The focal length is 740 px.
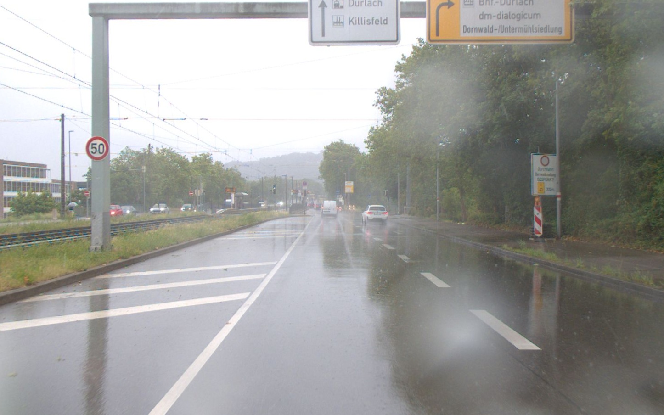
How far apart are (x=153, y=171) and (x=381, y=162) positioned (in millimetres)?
5843

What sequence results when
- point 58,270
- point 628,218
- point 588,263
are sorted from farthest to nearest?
point 628,218 → point 588,263 → point 58,270

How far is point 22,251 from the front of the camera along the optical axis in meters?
15.5

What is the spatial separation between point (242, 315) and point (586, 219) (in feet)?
70.0

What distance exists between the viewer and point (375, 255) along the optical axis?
18.5m

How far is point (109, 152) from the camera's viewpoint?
18702 mm

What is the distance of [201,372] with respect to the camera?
268 inches

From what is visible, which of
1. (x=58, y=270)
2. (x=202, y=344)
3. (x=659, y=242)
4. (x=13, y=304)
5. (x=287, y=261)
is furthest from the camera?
(x=659, y=242)

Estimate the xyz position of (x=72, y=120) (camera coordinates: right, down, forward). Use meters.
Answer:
(-6.40, -2.06, 18.47)

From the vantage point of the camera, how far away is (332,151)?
1865 centimetres

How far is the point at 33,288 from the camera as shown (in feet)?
38.9

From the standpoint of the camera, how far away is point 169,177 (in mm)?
19126

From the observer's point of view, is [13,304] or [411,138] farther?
[411,138]

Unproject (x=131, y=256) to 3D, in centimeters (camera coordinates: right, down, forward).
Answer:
(-492, 115, 1832)

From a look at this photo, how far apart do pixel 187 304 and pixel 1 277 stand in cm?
313

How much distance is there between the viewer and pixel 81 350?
1842 cm

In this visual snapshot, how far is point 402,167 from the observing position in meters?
18.7

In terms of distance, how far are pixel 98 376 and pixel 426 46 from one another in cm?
1138

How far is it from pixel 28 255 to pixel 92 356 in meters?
3.90

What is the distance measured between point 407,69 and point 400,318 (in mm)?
5936

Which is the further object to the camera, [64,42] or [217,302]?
[64,42]

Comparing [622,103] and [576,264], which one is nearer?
[576,264]

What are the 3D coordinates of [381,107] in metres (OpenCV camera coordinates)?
(1.25, -2.39, 18.58)
